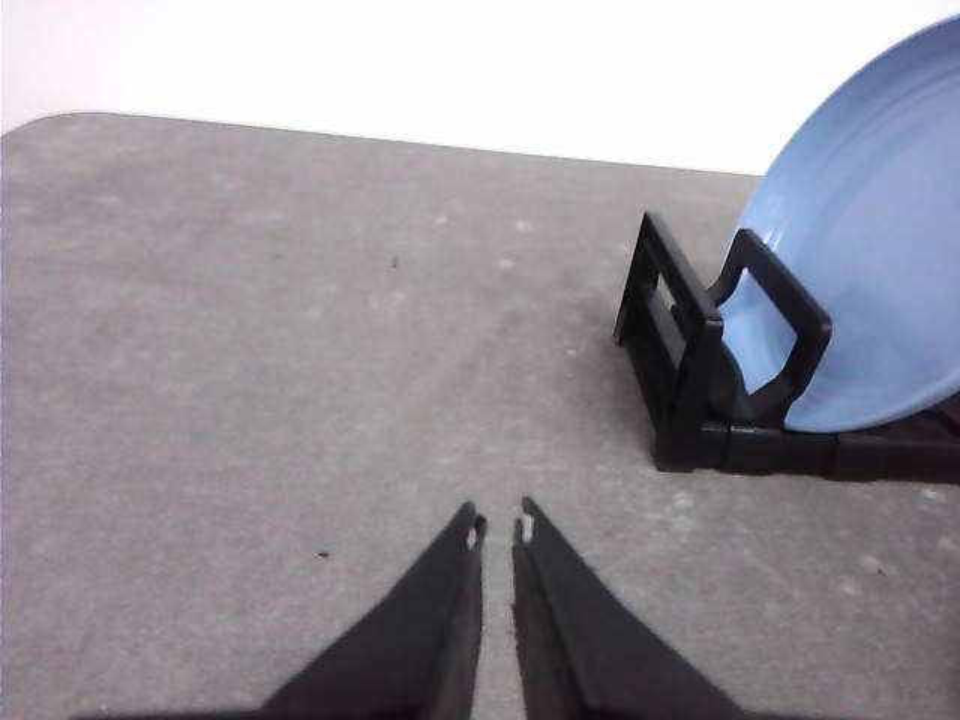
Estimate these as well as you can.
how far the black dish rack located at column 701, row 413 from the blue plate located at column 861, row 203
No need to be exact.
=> Around 0.16 m
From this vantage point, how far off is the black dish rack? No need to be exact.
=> Around 0.30 m
